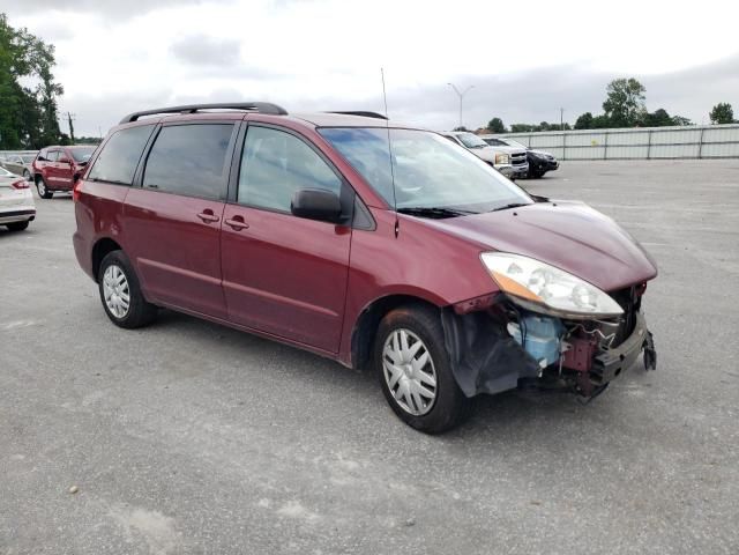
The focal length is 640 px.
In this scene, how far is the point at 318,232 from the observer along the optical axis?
12.7 feet

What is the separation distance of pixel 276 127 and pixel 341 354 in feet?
5.15

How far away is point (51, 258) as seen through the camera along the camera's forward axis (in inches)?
377

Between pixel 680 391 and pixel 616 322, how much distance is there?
1039mm

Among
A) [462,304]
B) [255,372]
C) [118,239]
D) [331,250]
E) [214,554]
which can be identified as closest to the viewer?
[214,554]

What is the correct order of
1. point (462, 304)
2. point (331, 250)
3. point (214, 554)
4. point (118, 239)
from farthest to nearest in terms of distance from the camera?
point (118, 239) → point (331, 250) → point (462, 304) → point (214, 554)

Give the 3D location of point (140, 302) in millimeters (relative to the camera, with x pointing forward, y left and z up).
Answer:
(5445, 1942, -210)

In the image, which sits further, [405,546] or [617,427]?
[617,427]

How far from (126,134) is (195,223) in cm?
159

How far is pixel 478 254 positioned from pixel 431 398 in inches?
31.8

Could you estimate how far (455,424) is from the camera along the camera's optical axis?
344cm

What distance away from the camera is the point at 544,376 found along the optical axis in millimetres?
3287

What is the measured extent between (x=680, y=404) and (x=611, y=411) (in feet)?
1.43

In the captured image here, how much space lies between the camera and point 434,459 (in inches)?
129

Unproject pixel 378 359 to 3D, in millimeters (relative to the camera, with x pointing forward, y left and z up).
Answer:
(3695, -50, -468)

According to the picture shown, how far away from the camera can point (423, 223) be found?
11.5 ft

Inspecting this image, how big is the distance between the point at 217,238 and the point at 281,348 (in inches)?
41.2

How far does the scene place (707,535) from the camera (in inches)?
103

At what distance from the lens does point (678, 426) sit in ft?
11.6

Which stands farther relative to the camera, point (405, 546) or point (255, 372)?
point (255, 372)

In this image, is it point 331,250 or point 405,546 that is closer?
point 405,546

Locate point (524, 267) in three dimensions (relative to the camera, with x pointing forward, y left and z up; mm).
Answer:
(3182, -769, 49)

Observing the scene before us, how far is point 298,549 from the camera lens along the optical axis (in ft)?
8.55
